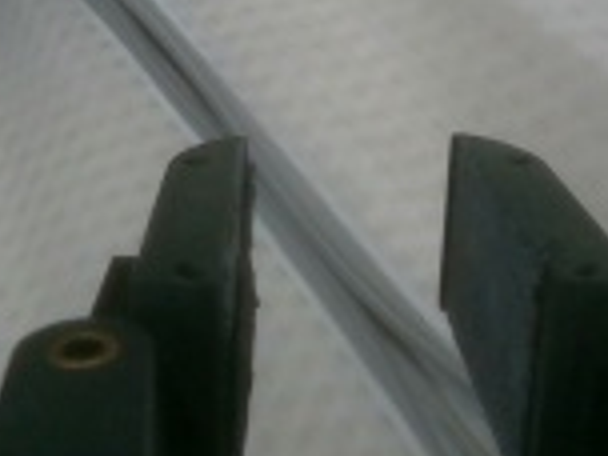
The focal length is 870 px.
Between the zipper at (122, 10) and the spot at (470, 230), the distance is 13.9 cm.
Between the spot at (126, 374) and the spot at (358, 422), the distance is 10.3 cm.
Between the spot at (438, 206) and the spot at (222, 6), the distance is 7.1 cm.
